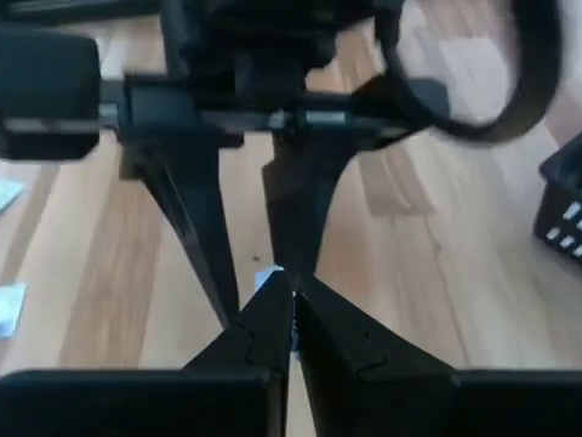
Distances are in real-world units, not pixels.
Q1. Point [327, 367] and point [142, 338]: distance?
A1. 15.8 cm

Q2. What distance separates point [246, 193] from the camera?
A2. 25.8 cm

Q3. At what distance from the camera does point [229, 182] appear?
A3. 26.4 cm

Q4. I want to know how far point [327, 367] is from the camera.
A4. 7.4 cm

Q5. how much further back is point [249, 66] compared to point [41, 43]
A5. 3.6 cm

